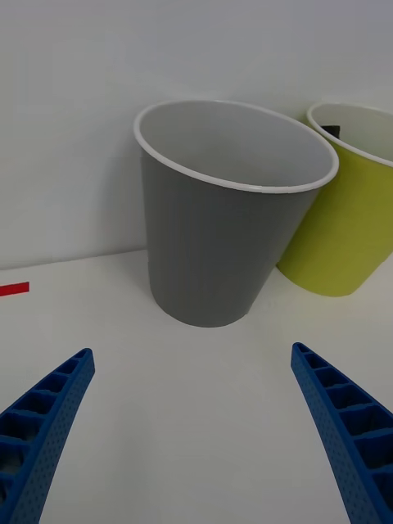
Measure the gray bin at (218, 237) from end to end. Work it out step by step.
Physical size ≈ 25.8 cm
Opposite edges: (231, 102), (252, 303)
Size in pixels = √((252 - 231)² + (303 - 102)²) = 202 px
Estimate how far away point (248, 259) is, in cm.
34.0
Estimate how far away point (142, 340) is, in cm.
39.8
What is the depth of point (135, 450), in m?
0.308
